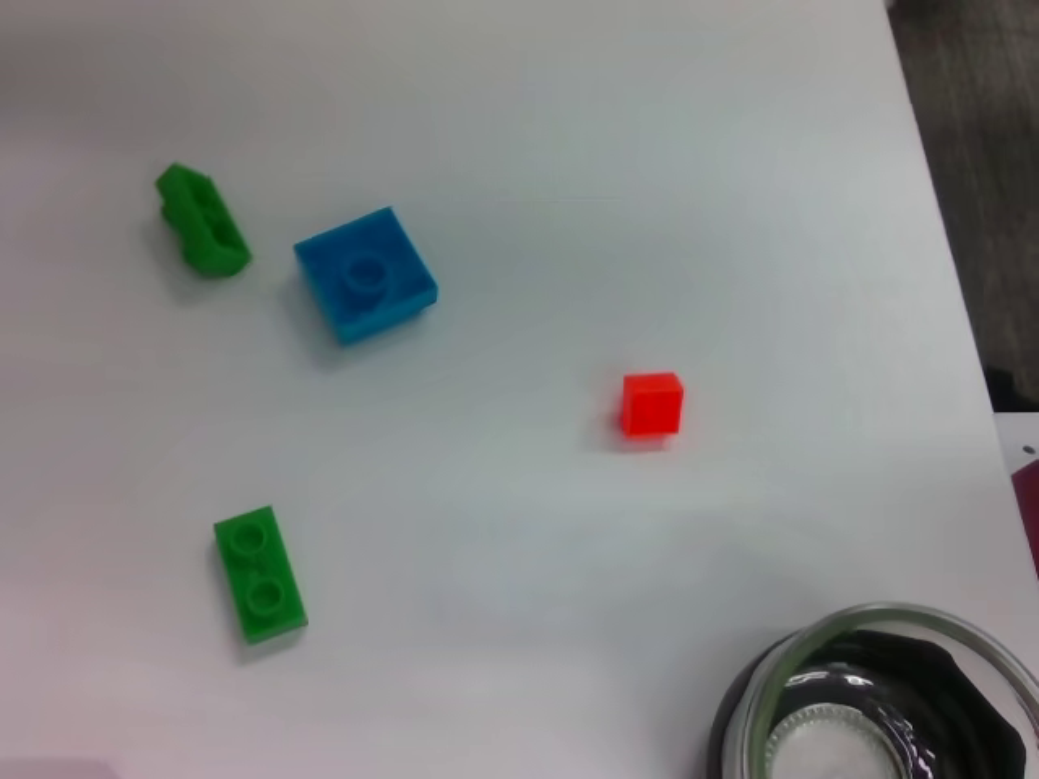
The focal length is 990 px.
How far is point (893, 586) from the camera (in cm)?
27.7
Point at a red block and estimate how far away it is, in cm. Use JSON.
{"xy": [651, 406], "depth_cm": 27.9}
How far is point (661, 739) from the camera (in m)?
0.26
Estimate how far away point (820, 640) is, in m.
0.23
